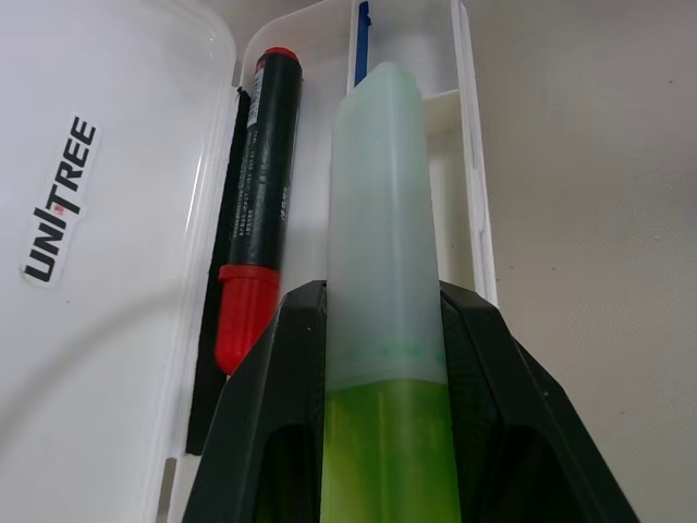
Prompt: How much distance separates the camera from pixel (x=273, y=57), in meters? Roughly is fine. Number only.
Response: 0.16

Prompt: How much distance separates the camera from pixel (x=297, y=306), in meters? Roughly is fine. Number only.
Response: 0.08

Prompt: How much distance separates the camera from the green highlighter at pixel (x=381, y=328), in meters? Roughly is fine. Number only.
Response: 0.08

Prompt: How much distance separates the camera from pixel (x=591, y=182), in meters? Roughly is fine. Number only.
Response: 0.13

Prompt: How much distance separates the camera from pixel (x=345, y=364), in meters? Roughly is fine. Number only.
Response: 0.08

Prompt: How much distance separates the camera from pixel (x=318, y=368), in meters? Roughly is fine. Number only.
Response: 0.07

